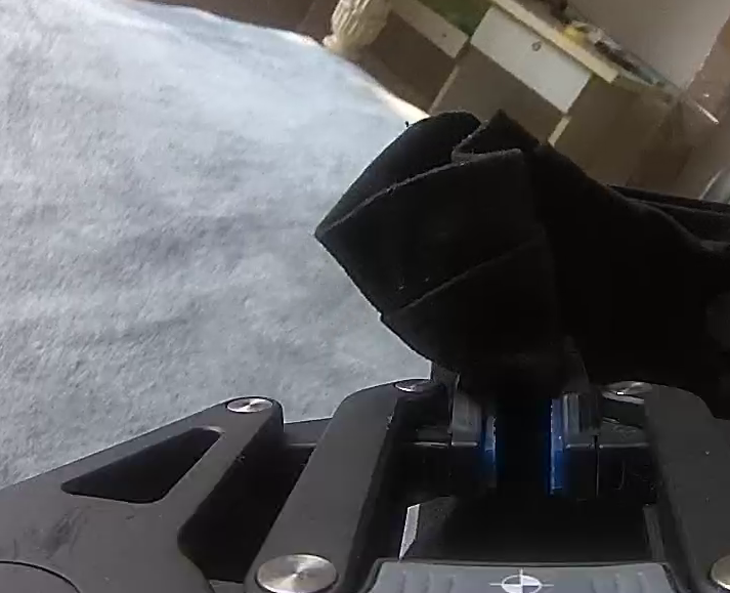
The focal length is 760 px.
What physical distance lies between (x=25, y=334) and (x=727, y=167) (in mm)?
1551

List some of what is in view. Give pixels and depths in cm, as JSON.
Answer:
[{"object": "cluttered desk", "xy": [522, 22], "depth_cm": 140.2}]

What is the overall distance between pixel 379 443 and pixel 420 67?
1.631 metres

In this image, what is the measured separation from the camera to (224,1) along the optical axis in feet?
5.195

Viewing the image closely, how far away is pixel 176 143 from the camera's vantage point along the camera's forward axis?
0.655 meters

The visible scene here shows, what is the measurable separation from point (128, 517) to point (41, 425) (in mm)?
323

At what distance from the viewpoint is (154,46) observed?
0.787 meters

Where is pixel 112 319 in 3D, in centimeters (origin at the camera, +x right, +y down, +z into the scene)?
(-15.5, 1.7, 45.3)

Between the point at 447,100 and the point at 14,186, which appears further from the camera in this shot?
the point at 447,100

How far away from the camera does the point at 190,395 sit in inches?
17.22

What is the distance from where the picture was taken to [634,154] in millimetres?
1615

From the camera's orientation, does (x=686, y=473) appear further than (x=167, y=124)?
No

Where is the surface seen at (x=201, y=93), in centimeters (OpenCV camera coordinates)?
(-17.2, -20.0, 75.4)

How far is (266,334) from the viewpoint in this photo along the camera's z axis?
51.7cm

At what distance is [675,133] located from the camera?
1.574 metres

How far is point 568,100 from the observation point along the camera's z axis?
1.378 metres

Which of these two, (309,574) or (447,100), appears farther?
(447,100)

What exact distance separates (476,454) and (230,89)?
0.753 m
